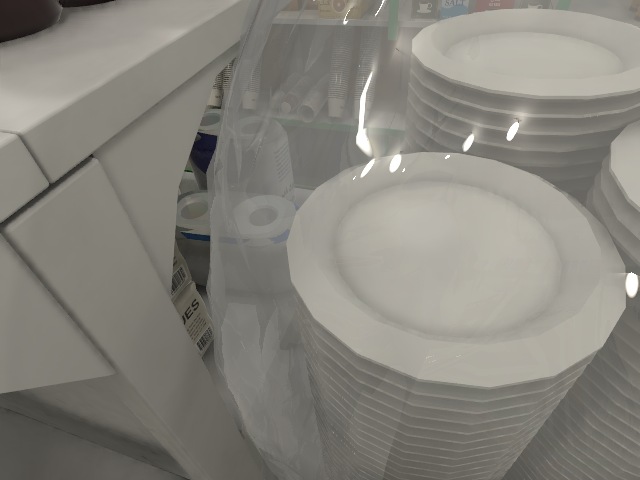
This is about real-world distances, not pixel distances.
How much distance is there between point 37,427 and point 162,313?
350mm

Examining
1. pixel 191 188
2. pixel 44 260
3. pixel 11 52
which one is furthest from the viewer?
pixel 191 188

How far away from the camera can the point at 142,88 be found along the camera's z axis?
0.237 metres

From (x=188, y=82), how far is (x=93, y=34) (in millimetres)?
69

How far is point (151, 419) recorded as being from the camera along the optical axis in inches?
12.49

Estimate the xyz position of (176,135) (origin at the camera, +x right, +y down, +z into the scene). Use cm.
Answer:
(-9.8, -7.1, 27.7)

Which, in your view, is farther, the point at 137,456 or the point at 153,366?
the point at 137,456

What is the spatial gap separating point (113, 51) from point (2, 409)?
0.503 meters

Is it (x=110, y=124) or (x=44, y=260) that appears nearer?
(x=44, y=260)

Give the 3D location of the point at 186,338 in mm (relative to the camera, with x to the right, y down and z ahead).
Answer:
(-107, 79, 326)

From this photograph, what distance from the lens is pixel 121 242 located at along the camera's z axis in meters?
0.241

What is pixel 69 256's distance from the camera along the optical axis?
208 millimetres

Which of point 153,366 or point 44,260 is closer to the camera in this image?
point 44,260

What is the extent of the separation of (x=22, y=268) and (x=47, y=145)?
2.30 inches

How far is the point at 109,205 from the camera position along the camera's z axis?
0.745ft

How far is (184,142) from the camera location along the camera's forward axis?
11.29 inches

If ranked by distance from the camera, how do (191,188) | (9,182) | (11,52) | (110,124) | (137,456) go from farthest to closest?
(191,188) > (137,456) > (11,52) > (110,124) > (9,182)

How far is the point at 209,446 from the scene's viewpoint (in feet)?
1.307

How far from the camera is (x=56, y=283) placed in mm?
204

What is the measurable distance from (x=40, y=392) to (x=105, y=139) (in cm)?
40.5

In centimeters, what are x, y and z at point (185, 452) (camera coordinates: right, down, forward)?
(-11.9, 18.9, 36.0)

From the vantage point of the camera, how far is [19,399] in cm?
55.0

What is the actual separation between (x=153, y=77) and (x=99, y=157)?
2.41 inches
